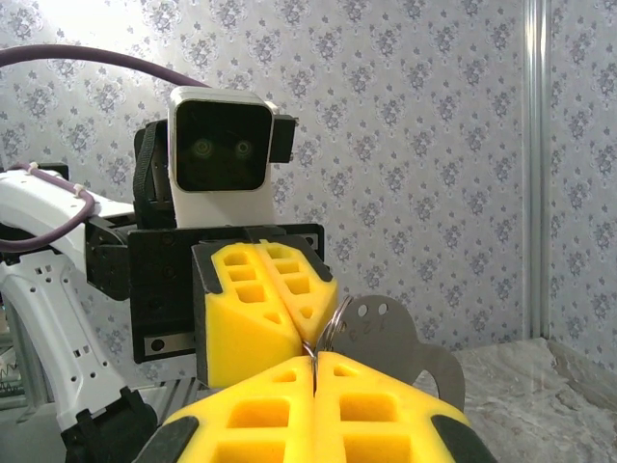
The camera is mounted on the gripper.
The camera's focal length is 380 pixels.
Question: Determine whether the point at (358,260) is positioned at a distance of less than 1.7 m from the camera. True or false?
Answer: true

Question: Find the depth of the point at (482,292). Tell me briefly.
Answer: Looks like 0.815 m.

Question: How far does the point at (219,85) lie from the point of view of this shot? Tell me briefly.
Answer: 0.691 m or so.

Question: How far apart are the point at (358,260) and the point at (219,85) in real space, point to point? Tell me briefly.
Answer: ~0.430 m

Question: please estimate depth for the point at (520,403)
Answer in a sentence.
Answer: The point at (520,403) sits about 0.581 m away.

